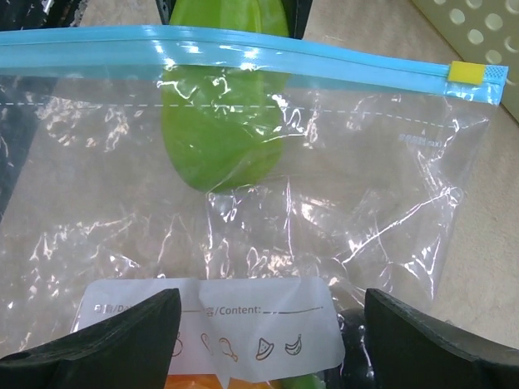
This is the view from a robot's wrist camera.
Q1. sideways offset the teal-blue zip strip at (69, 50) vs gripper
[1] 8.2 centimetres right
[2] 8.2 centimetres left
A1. 2

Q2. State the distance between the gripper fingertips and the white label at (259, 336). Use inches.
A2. 0.7 inches

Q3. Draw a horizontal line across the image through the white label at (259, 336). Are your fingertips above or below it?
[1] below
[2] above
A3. 2

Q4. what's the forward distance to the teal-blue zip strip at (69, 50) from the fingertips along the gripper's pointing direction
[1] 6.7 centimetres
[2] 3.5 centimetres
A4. 1

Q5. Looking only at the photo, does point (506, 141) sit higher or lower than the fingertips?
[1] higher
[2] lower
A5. 1

